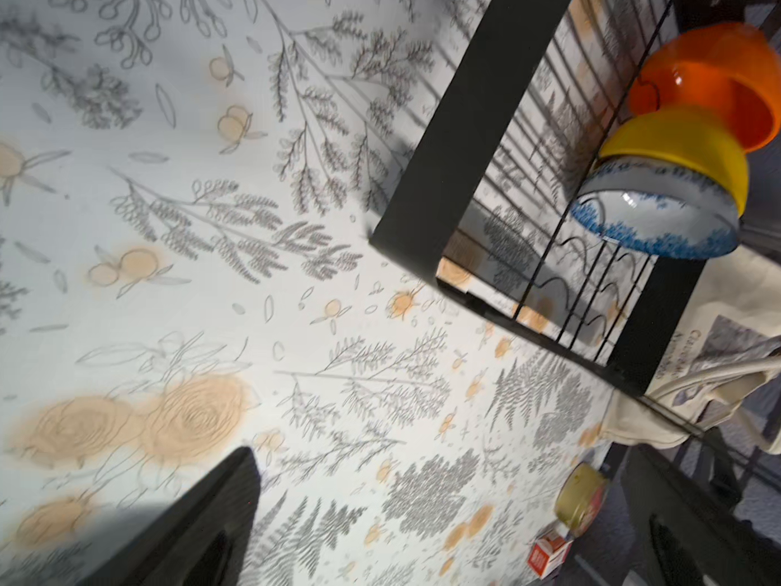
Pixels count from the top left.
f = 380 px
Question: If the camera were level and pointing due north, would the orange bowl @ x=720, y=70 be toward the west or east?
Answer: east

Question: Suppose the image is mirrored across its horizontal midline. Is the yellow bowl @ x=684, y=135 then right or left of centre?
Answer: right

